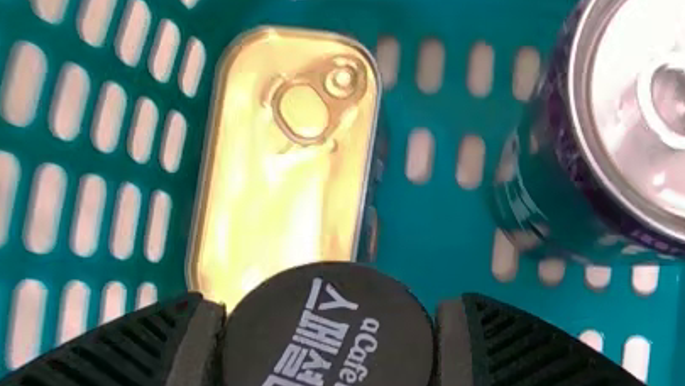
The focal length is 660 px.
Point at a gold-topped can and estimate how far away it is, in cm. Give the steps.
Pixel: (293, 153)
Edges: (204, 163), (374, 180)
Size in the image = sqrt((374 - 204)**2 + (180 - 163)**2) = 171 px
True size ~ 5.6 cm
Distance from the camera = focal length * true size / size in the image = 660 * 5.6 / 171 = 21.6 cm
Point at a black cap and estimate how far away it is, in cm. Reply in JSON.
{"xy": [330, 342], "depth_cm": 11.6}
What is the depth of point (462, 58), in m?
0.27
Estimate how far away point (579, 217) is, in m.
0.13
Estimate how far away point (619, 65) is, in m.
0.11
